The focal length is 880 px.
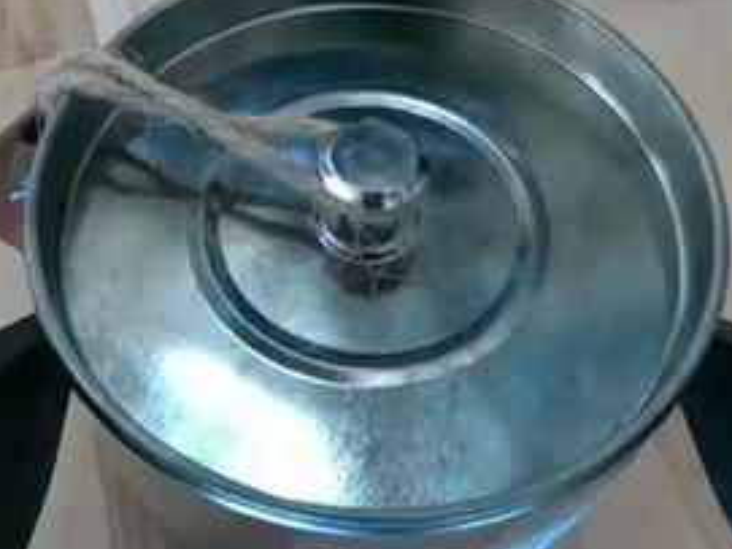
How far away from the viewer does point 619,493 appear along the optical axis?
173 millimetres

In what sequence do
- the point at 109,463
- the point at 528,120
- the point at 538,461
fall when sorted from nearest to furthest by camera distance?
the point at 538,461 → the point at 528,120 → the point at 109,463

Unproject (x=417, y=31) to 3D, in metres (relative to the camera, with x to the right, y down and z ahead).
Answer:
(0.007, -0.034, 0.122)

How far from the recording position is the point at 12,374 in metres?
0.087

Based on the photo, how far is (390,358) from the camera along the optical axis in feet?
0.317

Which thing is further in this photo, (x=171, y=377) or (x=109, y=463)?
(x=109, y=463)

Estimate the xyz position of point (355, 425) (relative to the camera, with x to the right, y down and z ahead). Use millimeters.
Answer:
(-1, 16, 92)

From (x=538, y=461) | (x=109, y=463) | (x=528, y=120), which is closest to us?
(x=538, y=461)

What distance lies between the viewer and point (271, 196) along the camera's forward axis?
0.346ft

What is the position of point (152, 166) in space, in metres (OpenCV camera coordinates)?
(-0.027, -0.014, 0.107)

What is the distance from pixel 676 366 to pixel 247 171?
5.3 centimetres

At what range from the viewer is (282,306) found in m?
0.099

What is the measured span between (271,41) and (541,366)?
0.188ft

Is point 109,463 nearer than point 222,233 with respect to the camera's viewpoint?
No

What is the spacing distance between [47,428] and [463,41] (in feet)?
0.242

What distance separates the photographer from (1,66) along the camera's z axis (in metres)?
0.224

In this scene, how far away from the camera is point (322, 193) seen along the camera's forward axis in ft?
0.331

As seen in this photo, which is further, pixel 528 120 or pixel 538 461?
pixel 528 120

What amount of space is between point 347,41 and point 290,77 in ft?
0.033

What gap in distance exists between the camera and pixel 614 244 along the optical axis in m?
0.106

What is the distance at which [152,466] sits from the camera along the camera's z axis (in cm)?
8.8

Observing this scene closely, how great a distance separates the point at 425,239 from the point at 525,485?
1.22 inches
